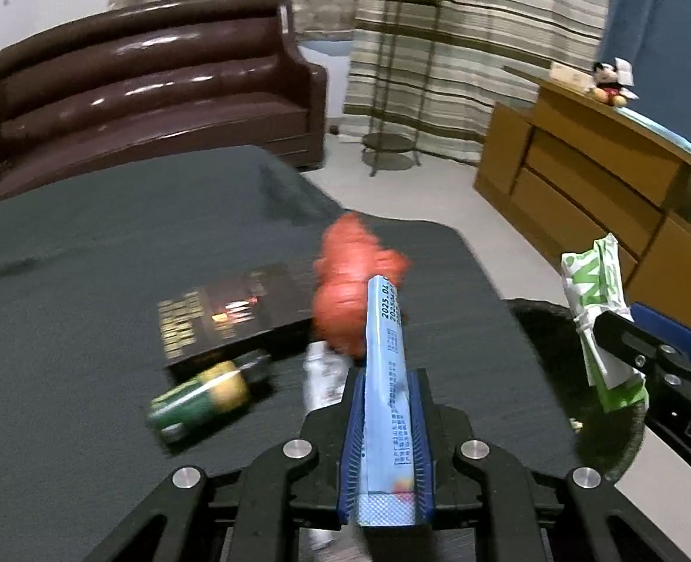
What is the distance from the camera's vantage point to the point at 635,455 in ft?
0.76

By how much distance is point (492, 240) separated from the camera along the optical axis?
1397mm

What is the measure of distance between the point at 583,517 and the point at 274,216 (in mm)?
370

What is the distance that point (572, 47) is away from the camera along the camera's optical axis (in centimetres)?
132.0

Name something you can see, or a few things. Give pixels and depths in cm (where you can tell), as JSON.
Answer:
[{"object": "flat dark box", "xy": [230, 315], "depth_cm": 19.8}, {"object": "dark grey table", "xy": [65, 324]}, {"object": "round black woven trash bin", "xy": [541, 318], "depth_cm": 38.8}, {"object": "crumpled red plastic bag", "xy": [356, 288], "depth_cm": 19.2}, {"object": "long light-blue foil sachet", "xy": [385, 359], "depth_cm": 11.7}]

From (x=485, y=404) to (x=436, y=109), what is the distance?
78.25 inches

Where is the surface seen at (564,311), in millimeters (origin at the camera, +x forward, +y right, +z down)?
(379, 262, 36)

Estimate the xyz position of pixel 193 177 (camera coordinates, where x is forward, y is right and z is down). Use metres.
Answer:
(0.413, -0.192, -0.128)

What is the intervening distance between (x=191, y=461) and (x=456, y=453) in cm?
13.6

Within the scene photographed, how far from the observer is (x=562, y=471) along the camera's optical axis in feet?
0.48

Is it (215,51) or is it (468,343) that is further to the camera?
(215,51)

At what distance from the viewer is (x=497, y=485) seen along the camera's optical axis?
0.201 feet

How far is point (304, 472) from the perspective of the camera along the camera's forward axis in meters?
0.07

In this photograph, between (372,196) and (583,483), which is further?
(372,196)

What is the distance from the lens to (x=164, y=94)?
1.52 m

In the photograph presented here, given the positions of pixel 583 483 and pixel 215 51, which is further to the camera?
pixel 215 51

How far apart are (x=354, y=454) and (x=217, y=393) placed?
0.325ft

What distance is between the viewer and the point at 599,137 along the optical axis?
2.928 ft
